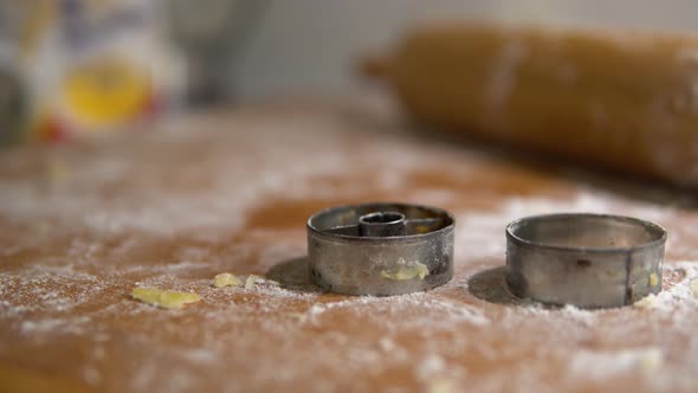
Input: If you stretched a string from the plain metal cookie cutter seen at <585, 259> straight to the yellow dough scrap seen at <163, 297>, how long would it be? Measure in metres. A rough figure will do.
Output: 0.13 metres
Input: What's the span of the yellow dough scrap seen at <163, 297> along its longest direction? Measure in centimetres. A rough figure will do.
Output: 2 centimetres
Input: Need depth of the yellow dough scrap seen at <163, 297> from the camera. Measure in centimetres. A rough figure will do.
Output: 35 centimetres
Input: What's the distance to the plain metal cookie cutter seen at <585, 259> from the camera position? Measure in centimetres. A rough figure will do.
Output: 33 centimetres
